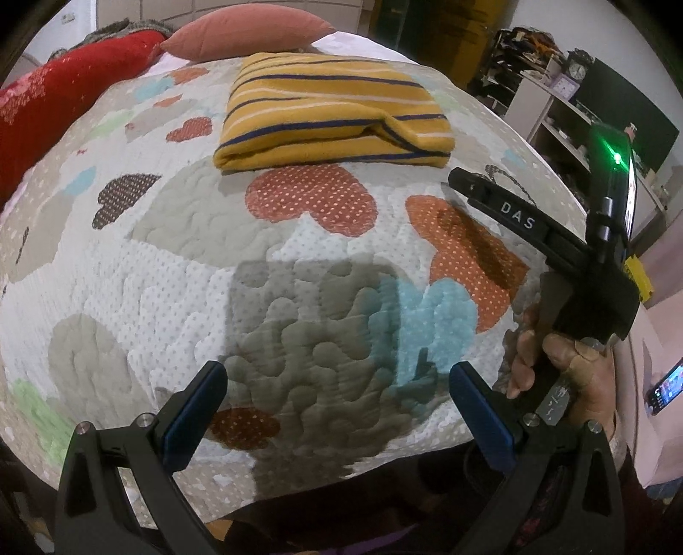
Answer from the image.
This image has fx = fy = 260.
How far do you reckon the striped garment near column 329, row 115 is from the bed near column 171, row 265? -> 5.9 inches or so.
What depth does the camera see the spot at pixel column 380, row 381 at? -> Around 5.5 inches.
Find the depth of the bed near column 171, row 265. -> Looks like 5.2 inches.
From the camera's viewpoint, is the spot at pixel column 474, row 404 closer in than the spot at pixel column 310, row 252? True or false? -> true
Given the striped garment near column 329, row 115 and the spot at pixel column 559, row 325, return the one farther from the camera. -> The striped garment near column 329, row 115, by depth.
